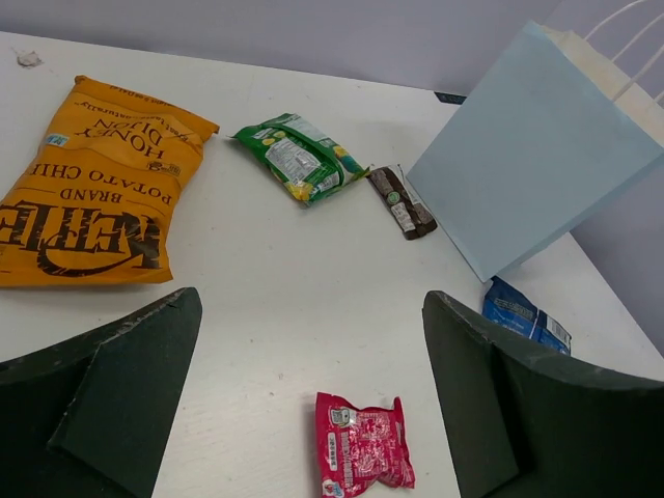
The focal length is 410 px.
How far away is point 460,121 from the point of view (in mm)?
561

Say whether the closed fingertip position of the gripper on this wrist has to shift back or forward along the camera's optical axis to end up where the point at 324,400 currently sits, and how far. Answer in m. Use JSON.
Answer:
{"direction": "forward", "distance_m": 0.234}

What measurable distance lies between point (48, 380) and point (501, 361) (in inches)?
3.37

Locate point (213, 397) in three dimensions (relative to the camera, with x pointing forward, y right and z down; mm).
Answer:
(364, -100, 130)

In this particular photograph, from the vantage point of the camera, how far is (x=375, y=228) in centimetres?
56.6

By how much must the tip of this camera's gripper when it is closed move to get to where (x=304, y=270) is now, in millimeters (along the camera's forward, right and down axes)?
(331, -18, 4)

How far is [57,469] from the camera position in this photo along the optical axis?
0.074m

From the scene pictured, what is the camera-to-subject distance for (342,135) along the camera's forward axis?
65.5 cm

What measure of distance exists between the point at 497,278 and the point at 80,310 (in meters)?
0.514

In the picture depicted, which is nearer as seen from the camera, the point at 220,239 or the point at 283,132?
the point at 220,239

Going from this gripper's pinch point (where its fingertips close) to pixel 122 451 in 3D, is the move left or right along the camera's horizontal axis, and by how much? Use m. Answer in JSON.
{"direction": "left", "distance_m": 0.042}

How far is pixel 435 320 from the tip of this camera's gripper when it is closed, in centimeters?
4.5

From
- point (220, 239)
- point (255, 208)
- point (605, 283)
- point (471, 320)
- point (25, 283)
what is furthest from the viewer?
point (605, 283)

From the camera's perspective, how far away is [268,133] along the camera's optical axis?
0.542 meters

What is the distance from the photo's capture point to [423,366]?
47.2 cm

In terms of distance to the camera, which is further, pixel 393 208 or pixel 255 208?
pixel 393 208

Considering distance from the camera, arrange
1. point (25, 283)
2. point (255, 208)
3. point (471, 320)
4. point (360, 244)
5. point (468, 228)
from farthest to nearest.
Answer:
point (468, 228)
point (360, 244)
point (255, 208)
point (25, 283)
point (471, 320)

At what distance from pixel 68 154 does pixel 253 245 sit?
0.202 meters

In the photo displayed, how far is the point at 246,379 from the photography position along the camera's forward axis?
38.4cm

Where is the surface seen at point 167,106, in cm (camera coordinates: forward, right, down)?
(48.9, -18.9, -17.7)

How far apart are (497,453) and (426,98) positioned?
86.0cm

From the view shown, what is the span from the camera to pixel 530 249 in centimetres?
53.0

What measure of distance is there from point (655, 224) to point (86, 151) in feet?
2.841

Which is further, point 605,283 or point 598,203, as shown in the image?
point 605,283

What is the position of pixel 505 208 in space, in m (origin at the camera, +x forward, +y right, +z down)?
(0.538, 0.241, -0.060)

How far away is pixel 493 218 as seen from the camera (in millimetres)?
555
